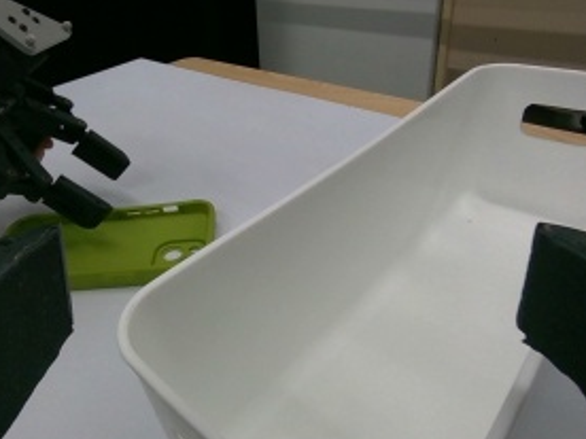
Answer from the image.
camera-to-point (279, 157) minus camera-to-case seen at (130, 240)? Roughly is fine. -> 10cm.
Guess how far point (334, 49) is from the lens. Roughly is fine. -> 163cm.
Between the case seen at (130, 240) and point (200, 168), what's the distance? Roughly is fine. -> 11cm.
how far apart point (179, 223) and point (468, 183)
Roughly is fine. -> 20cm.
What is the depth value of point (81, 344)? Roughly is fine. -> 24cm.
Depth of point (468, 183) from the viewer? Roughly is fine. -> 32cm.
